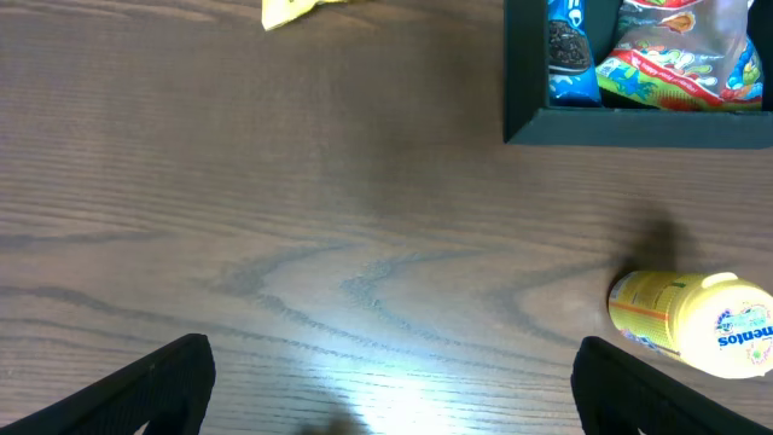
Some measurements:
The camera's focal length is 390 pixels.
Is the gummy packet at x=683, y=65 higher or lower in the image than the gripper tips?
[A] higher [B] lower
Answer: A
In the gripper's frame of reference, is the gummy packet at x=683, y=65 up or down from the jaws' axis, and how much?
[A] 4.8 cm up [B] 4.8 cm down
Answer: A
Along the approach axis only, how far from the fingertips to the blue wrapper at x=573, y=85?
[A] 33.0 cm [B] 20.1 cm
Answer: B
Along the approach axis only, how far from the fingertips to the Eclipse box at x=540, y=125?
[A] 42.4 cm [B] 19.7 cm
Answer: B
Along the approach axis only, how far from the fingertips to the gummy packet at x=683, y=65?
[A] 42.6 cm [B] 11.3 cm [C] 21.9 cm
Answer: C
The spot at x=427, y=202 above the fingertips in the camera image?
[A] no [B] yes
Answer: B
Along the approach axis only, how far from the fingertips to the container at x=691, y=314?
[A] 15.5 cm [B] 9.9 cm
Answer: B
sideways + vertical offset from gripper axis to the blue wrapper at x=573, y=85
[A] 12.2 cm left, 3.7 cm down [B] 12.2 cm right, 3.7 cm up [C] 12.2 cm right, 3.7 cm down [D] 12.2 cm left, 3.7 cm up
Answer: B
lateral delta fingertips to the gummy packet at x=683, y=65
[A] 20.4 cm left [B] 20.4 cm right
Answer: B
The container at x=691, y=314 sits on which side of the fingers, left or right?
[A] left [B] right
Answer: B
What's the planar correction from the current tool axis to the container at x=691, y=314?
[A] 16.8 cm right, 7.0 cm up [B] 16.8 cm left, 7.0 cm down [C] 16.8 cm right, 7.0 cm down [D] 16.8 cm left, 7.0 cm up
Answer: C
